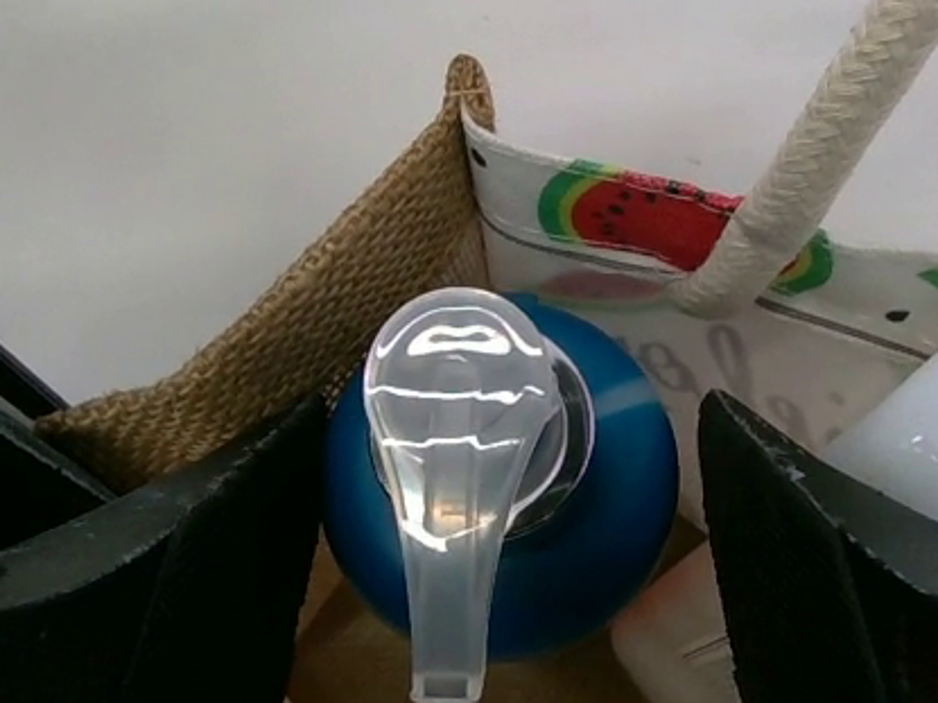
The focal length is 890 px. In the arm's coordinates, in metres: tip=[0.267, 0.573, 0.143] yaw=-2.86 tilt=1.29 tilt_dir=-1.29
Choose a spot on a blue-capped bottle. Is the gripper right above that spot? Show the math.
Blue-capped bottle: at (505, 464)
Where the gripper would land: (511, 412)
Gap right in the picture: about 0.001 m
Gap up in the picture: about -0.018 m
Picture right, in the arm's axes = (cos(yaw), sin(yaw)) = (cos(-2.86), sin(-2.86)) = (-0.961, -0.278)
Picture up, in the arm's axes = (-sin(yaw), cos(yaw)) = (0.278, -0.961)
Move = gap right * picture right + gap up * picture up = 0.001 * (-0.961, -0.278) + (-0.018) * (0.278, -0.961) = (-0.006, 0.017) m
Target = tip + move = (0.267, 0.573) + (-0.006, 0.017) = (0.261, 0.590) m
Distance to move = sqrt((-0.006)^2 + 0.017^2) = 0.018 m
Lined up (within 0.02 m)? 0.018 < 0.02, so yes
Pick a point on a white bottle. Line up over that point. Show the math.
White bottle: at (672, 645)
Where the gripper would land: (511, 412)
Gap right in the picture: about 0.041 m
Gap up in the picture: about -0.032 m
Picture right, in the arm's axes = (cos(yaw), sin(yaw)) = (cos(-2.86), sin(-2.86)) = (-0.961, -0.278)
Picture up, in the arm's axes = (-sin(yaw), cos(yaw)) = (0.278, -0.961)
Move = gap right * picture right + gap up * picture up = 0.041 * (-0.961, -0.278) + (-0.032) * (0.278, -0.961) = (-0.048, 0.019) m
Target = tip + move = (0.267, 0.573) + (-0.048, 0.019) = (0.219, 0.592) m
Distance to move = sqrt((-0.048)^2 + 0.019^2) = 0.052 m
Already lined up (within 0.02 m)? 0.052 >= 0.02, so no
